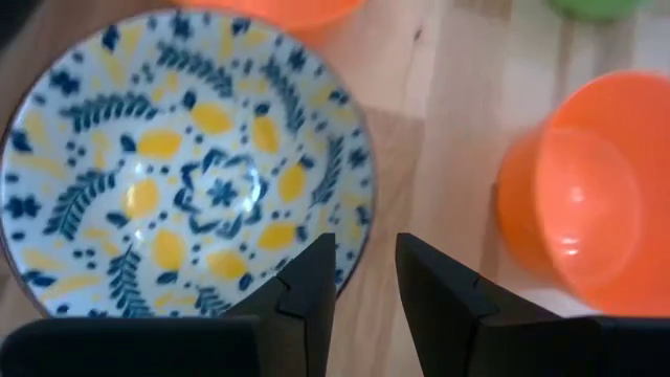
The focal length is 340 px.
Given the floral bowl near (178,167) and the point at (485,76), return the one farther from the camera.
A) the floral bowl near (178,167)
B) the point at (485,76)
B) the point at (485,76)
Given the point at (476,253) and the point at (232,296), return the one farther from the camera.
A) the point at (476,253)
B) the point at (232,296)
A) the point at (476,253)
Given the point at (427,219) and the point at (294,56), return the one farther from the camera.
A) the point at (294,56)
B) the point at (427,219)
B) the point at (427,219)
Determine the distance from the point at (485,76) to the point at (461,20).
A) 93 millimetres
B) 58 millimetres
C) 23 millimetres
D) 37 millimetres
D) 37 millimetres
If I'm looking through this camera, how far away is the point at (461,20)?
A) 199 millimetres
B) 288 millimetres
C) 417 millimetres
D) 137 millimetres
A) 199 millimetres
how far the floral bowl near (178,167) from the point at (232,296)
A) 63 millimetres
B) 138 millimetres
A) 63 millimetres
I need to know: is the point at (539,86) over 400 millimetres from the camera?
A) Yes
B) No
B) No
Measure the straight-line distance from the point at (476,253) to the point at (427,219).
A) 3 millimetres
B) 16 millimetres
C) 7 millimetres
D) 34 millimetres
D) 34 millimetres
